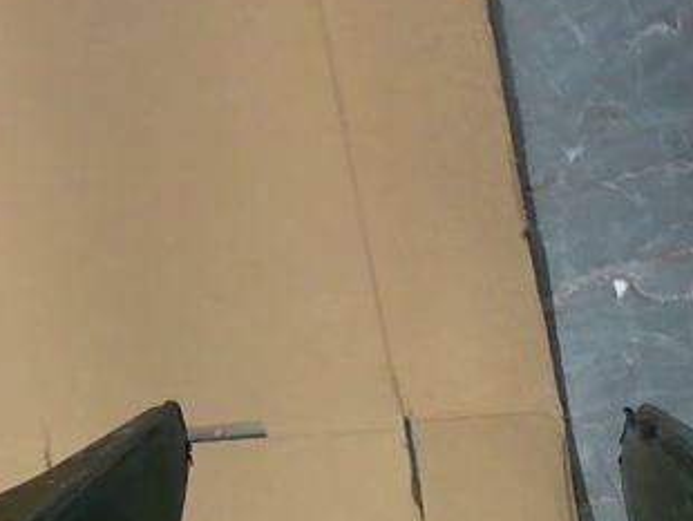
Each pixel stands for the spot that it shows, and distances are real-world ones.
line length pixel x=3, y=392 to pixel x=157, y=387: 9 centimeters
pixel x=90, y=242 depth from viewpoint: 37 centimeters
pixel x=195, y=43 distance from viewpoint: 34 centimeters
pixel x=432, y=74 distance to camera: 29 centimeters
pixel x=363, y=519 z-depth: 33 centimeters
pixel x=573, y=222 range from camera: 28 centimeters
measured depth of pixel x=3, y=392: 41 centimeters
